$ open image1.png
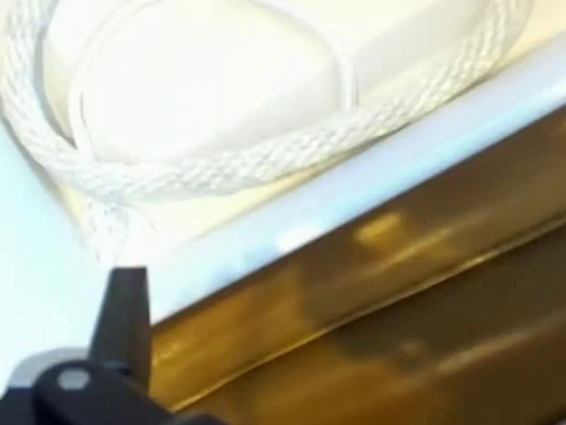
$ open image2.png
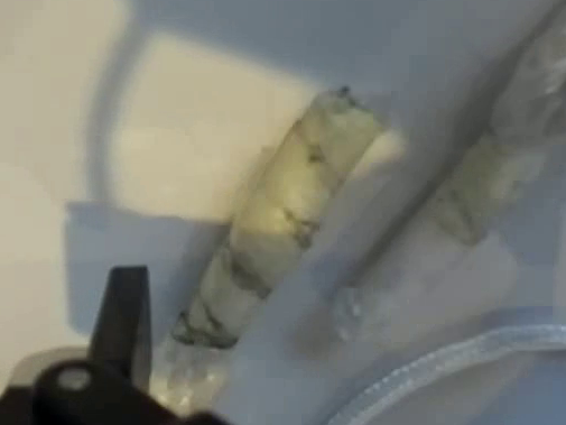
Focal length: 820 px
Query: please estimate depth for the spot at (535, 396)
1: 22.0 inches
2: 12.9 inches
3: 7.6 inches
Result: 3
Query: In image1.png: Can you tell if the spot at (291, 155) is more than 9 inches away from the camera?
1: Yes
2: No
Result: 1
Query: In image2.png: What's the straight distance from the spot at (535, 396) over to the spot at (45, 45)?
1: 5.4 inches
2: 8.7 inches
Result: 1
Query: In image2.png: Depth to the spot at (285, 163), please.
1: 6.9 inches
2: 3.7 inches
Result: 1
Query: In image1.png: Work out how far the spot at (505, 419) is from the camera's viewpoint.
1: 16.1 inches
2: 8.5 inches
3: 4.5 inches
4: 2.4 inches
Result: 1
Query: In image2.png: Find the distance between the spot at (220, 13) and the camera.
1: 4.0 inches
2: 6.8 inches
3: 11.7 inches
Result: 2
